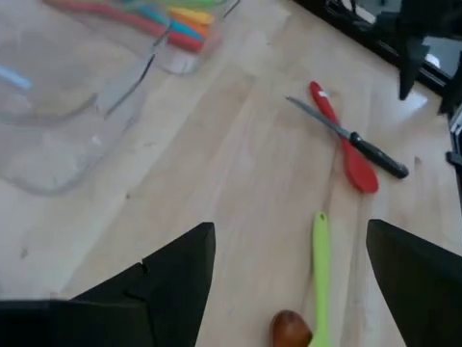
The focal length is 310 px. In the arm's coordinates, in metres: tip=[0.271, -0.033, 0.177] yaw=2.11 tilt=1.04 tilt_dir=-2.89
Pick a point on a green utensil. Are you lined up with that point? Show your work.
Green utensil: pixel (320, 265)
Where the gripper would land if it went straight down: (173, 325)
Gap right in the picture ≈ 0.132 m
Gap up in the picture ≈ 0.062 m
Picture right, in the arm's axes = (cos(yaw), sin(yaw)) = (cos(2.11), sin(2.11)) = (-0.513, 0.858)
Picture up, in the arm's axes = (-sin(yaw), cos(yaw)) = (-0.858, -0.513)
Move = gap right × picture right + gap up × picture up = 0.132 × (-0.513, 0.858) + 0.062 × (-0.858, -0.513) = (-0.121, 0.081) m
New position = tip + move = (0.271, -0.033) + (-0.121, 0.081) = (0.150, 0.048) m
Distance to move = √((-0.121)² + 0.081²) = 0.146 m
Lined up (within 0.02 m)? 0.146 ≥ 0.02, so no
